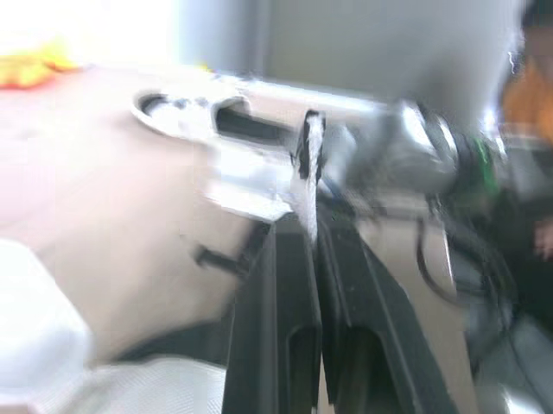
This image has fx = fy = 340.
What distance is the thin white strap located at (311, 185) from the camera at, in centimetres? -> 8.3
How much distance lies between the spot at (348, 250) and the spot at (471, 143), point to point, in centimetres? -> 24.3
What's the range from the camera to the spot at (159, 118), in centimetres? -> 50.1
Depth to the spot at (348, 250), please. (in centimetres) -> 7.0
